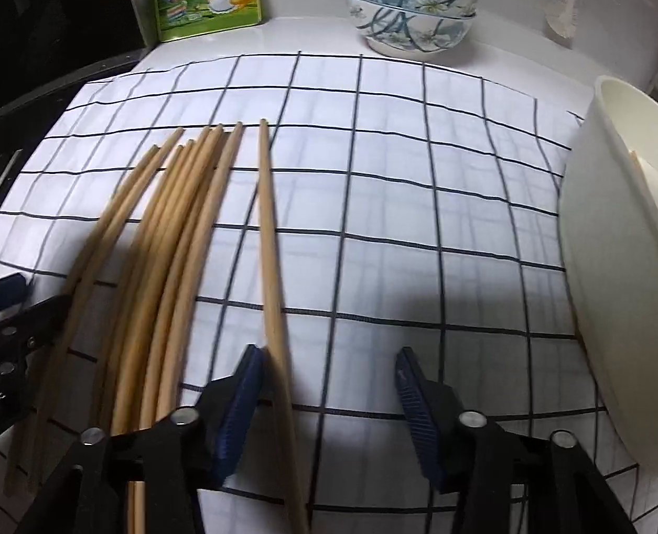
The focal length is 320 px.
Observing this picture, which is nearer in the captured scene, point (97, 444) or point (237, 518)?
point (97, 444)

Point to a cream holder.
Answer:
[642, 261]

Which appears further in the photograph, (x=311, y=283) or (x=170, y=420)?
(x=311, y=283)

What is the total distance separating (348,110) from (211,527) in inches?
9.43

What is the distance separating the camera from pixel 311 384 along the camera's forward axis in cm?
12.1

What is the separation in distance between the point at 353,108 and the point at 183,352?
177 millimetres

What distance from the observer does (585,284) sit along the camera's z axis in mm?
118

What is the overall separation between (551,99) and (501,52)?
0.319 ft

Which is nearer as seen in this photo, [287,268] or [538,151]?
[287,268]

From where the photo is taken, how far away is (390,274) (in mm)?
144

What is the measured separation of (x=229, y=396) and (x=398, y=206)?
0.399ft

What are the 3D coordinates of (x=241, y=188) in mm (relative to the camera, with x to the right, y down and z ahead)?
(-47, -43, 166)

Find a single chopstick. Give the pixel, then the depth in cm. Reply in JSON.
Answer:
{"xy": [274, 282], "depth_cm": 14.0}

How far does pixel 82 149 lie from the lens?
0.184 m

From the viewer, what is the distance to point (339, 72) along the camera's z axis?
8.11 inches

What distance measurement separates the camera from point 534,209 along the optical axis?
6.56 inches

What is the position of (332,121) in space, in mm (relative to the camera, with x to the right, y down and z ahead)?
(2, -92, 191)

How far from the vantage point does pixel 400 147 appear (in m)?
0.181

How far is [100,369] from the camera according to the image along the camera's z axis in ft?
0.386
